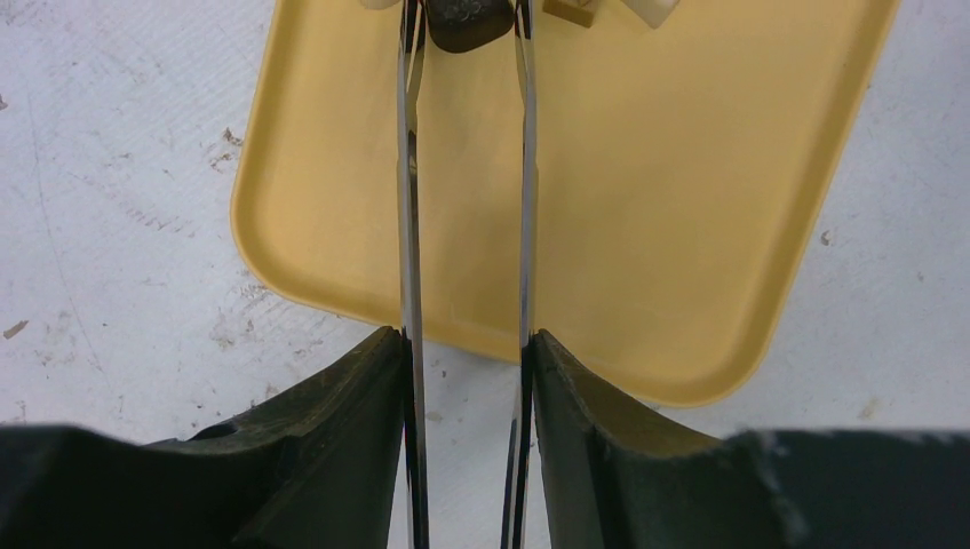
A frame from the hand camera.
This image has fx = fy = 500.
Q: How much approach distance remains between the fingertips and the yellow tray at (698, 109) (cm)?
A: 9.8 cm
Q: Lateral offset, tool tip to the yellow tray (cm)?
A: Right: 9.1 cm
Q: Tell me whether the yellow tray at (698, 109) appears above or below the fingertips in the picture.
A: Above
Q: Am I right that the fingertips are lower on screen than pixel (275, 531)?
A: No
